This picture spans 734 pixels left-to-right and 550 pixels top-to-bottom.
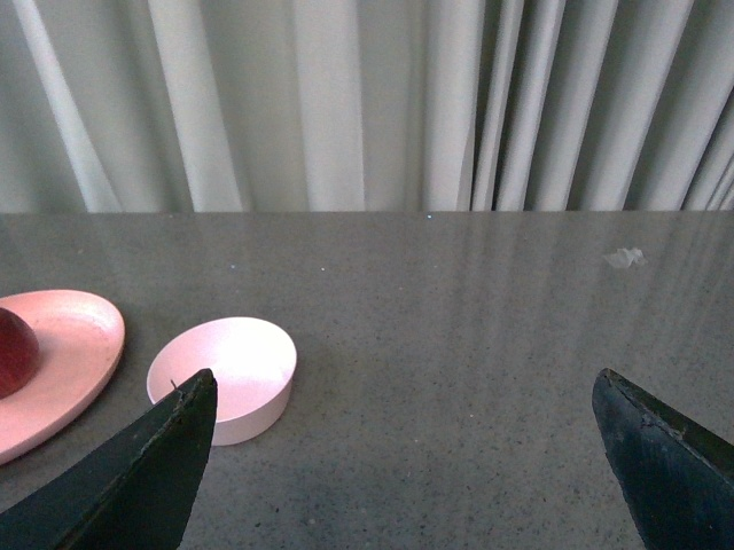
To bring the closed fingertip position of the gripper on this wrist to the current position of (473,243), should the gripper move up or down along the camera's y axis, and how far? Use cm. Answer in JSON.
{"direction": "up", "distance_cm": 7.5}

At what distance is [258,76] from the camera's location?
0.643 meters

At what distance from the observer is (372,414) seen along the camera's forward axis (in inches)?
15.27

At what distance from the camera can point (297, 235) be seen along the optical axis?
669 mm

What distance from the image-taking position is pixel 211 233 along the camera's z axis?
0.677 meters

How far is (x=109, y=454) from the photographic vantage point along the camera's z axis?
0.072 meters

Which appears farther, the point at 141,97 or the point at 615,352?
the point at 141,97

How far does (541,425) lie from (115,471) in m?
0.371

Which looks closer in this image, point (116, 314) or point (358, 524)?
point (358, 524)

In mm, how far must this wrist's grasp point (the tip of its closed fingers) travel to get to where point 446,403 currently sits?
315

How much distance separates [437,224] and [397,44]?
10.12 inches

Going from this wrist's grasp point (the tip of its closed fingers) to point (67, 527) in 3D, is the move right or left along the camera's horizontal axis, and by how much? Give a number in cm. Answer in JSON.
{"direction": "left", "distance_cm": 4.7}

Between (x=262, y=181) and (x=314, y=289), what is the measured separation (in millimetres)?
274

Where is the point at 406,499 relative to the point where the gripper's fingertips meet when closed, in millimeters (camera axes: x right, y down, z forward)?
(20, 133, 223)

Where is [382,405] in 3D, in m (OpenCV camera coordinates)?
(0.013, 0.108, 0.396)

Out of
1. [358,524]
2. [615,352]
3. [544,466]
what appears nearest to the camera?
[358,524]

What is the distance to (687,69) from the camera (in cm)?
60.1

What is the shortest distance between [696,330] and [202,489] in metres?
0.503

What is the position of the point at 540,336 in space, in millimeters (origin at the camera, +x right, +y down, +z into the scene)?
(180, 58, 473)

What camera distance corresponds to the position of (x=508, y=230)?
680 millimetres

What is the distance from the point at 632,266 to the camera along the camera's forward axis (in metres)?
0.589

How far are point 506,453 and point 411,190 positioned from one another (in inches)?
18.21

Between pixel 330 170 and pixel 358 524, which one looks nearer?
pixel 358 524

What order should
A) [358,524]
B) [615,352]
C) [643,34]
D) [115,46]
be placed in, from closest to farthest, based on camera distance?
[358,524] → [615,352] → [643,34] → [115,46]

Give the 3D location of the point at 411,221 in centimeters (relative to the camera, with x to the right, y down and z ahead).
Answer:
(6.8, -9.1, 71.1)

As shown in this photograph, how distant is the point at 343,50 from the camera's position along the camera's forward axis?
59.1 centimetres

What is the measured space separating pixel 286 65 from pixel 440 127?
232 millimetres
